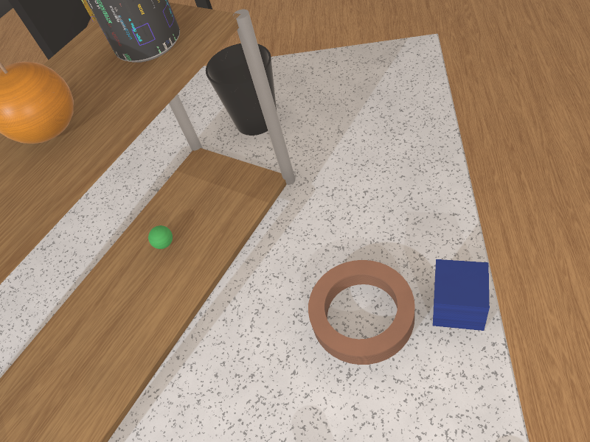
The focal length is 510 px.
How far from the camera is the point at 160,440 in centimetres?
51.6

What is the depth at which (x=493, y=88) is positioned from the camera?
1.961 m

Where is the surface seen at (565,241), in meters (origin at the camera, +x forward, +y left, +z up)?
(1.527, -0.802, -0.060)

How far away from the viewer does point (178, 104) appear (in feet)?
2.241

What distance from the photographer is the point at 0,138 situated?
450 millimetres

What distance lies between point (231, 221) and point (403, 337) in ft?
0.870

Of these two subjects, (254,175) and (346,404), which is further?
(254,175)

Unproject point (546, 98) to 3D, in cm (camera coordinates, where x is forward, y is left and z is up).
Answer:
(188.2, -91.8, 44.9)

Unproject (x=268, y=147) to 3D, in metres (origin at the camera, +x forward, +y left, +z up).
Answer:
(0.738, 0.039, 0.105)

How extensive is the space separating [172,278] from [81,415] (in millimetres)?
175

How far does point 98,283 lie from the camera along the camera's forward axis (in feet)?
2.086

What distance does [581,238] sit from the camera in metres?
1.522

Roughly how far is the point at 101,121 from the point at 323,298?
0.281 meters

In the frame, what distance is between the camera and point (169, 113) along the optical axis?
82.7 cm

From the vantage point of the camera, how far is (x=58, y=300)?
2.115 feet

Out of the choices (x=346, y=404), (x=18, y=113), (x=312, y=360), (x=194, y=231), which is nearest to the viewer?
(x=18, y=113)

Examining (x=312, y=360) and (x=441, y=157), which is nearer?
(x=312, y=360)

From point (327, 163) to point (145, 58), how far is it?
298mm

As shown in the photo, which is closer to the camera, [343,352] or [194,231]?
[343,352]

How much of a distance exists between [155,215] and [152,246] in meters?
0.051

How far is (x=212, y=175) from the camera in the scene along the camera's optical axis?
71.2 cm

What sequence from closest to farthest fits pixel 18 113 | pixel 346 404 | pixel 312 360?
pixel 18 113 < pixel 346 404 < pixel 312 360

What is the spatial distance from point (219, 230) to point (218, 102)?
265mm
